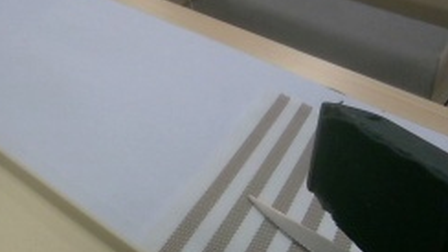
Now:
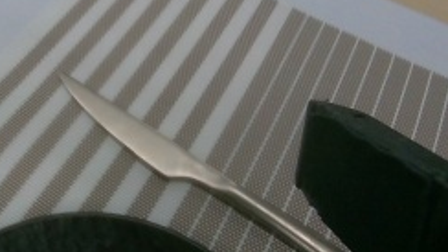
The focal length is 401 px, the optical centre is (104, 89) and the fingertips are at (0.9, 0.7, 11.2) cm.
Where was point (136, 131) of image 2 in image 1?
[333, 251]
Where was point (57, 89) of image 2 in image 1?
[250, 209]
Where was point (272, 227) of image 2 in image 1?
out of view
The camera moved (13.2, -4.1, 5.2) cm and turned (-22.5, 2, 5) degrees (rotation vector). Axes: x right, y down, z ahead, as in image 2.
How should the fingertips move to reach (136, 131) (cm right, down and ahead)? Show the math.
In image 1: (333, 251)
Lens distortion: small
Without the rotation = (333, 251) rotated by (22.5, -2, -5) degrees = (306, 66)
Disparity in x = 306 − 136 = 170 px
Pixels from centre = 306 − 104 = 202 px
Depth = (focal length × move right − pixels from centre × move ahead) ÷ disparity = (401 × 13.2 − 202 × 5.2) ÷ 170 = (5293.2 − 1050.4) ÷ 170 = 4242.8 ÷ 170 = 25.0 cm
Right of the camera = (x − centre x) × depth ÷ focal length = (136 − 104) × 25.0 ÷ 401 = 2.0 cm
Down from the camera = (y − centre y) × depth ÷ focal length = (131 − 89) × 25.0 ÷ 401 = 2.6 cm
Offset = (right, down, depth) − fingertips = (2.0, 2.6, 25.0) − (0.9, 0.7, 11.2) = (1.1, 1.9, 13.8) cm
Would closing now pinch that exact spot? no
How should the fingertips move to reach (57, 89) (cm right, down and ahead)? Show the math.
In image 1: (250, 209)
Lens distortion: small
Without the rotation = (250, 209) rotated by (22.5, -2, -5) degrees = (233, 36)
Disparity in x = 233 − 57 = 176 px
Pixels from centre = 233 − 104 = 129 px
Depth = (focal length × move right − pixels from centre × move ahead) ÷ disparity = (401 × 13.2 − 129 × 5.2) ÷ 176 = (5293.2 − 670.8) ÷ 176 = 4622.4 ÷ 176 = 26.3 cm
Right of the camera = (x − centre x) × depth ÷ focal length = (57 − 104) × 26.3 ÷ 401 = -3.1 cm
Down from the camera = (y − centre y) × depth ÷ focal length = (89 − 89) × 26.3 ÷ 401 = 0.0 cm
Offset = (right, down, depth) − fingertips = (-3.1, 0.0, 26.3) − (0.9, 0.7, 11.2) = (-4.0, -0.7, 15.1) cm
Would closing now pinch that exact spot? no
